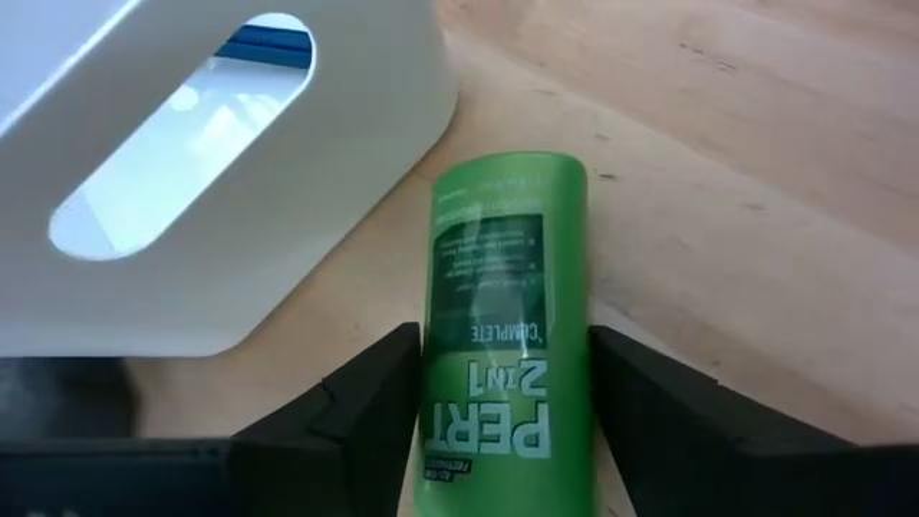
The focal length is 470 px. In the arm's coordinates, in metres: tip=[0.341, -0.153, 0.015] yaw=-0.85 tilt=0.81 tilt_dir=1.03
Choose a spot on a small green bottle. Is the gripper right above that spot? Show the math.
Small green bottle: at (503, 275)
Where the gripper would land: (506, 343)
Offset right in the picture ≈ 0.004 m
Offset up in the picture ≈ 0.009 m
Picture right, in the arm's axes = (cos(yaw), sin(yaw)) = (cos(-0.85), sin(-0.85)) = (0.660, -0.751)
Picture up, in the arm's axes = (-sin(yaw), cos(yaw)) = (0.751, 0.660)
Move = offset right × picture right + offset up × picture up = 0.004 × (0.660, -0.751) + 0.009 × (0.751, 0.660) = (0.009, 0.003) m
New position = tip + move = (0.341, -0.153) + (0.009, 0.003) = (0.350, -0.150) m
Distance to move = √(0.009² + 0.003²) = 0.009 m
Lined up (within 0.02 m)? 0.009 < 0.02, so yes
